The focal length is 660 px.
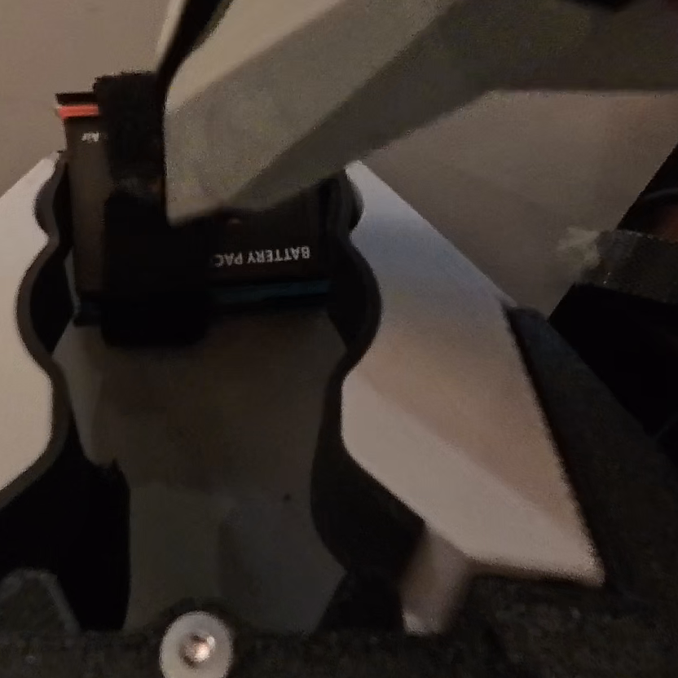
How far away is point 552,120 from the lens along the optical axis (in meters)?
0.164

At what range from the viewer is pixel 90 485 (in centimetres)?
14.1

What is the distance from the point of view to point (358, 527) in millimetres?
79

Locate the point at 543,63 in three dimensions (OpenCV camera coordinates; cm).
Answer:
(1.5, -2.2, 5.2)

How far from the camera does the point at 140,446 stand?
0.144 m

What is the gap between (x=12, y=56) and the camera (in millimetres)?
135

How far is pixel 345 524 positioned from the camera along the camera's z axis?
0.264 feet

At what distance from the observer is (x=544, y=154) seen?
16.4cm

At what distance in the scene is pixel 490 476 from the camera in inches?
3.06

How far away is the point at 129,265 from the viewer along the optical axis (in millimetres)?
119

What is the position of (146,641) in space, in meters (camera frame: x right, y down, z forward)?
(-0.016, 0.023, 0.055)
